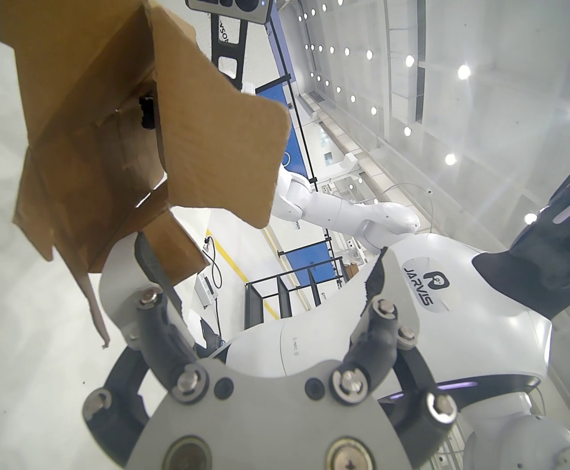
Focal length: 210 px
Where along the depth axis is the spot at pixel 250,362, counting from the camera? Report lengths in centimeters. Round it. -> 52 cm.
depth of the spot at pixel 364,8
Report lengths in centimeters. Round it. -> 393 cm.
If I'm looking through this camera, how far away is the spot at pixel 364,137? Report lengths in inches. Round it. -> 224 in.
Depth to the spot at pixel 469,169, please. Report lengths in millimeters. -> 3440 mm.
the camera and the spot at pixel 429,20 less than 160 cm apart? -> No.
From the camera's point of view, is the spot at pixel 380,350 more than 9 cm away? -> No.
